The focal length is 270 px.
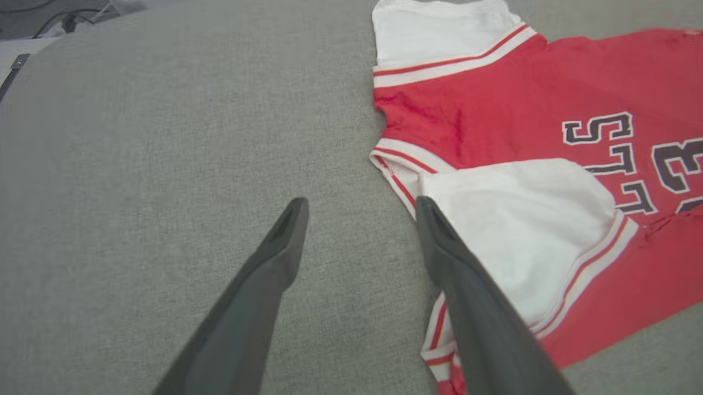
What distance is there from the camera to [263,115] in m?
0.21

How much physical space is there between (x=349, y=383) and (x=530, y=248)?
139 mm

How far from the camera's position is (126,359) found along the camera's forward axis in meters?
0.16

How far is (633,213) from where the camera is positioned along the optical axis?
198mm

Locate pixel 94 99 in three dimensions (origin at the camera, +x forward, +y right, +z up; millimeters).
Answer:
(225, -226, 86)

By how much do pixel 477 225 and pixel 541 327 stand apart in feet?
0.22

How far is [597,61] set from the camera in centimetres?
24.6

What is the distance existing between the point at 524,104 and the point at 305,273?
22.3 cm

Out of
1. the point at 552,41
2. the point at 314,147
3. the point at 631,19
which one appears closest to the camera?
the point at 314,147

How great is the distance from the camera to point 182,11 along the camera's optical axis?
271mm

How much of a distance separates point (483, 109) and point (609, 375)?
20.7 cm

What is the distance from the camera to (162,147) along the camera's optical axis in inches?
8.14

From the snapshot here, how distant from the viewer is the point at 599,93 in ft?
0.76

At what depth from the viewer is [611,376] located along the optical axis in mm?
173

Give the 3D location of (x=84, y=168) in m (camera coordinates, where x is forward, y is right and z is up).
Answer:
(0.203, -0.208, 0.023)

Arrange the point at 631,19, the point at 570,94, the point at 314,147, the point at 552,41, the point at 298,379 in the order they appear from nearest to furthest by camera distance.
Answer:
1. the point at 298,379
2. the point at 314,147
3. the point at 570,94
4. the point at 552,41
5. the point at 631,19

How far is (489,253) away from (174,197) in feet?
0.71

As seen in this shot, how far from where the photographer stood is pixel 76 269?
0.18 metres

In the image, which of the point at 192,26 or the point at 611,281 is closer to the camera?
the point at 611,281

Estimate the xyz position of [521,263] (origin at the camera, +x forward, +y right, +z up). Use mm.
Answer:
(166, 105, -41)

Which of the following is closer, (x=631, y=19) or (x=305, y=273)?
(x=305, y=273)

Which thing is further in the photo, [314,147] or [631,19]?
[631,19]

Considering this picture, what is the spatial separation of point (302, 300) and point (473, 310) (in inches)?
5.17
